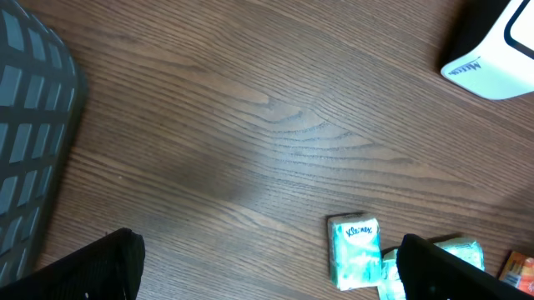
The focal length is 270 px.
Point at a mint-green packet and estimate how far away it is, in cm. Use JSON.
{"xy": [353, 228], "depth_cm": 28.5}
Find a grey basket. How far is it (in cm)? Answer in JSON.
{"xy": [43, 87], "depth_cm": 18.4}
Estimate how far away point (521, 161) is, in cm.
34.2
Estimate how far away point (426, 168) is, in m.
0.324
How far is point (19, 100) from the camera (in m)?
0.163
